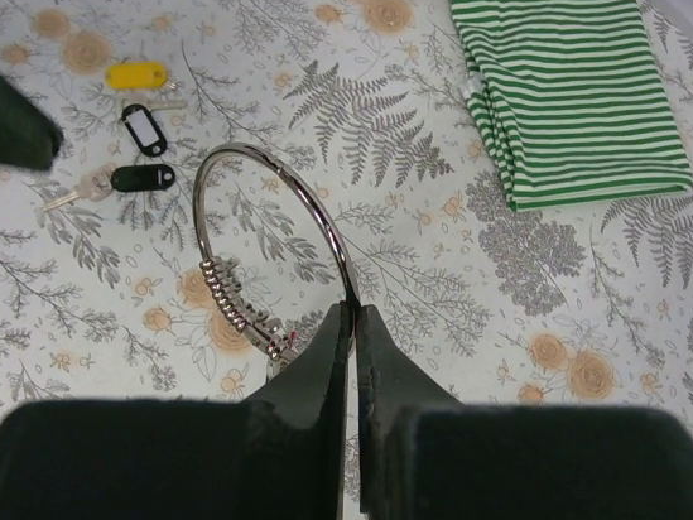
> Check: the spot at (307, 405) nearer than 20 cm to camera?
yes
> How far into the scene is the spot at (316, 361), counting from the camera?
roughly 10.0 cm
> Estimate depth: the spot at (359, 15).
roughly 44.9 cm
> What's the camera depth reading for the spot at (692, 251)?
roughly 43.5 cm
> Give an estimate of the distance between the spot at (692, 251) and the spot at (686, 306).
roughly 5.2 cm
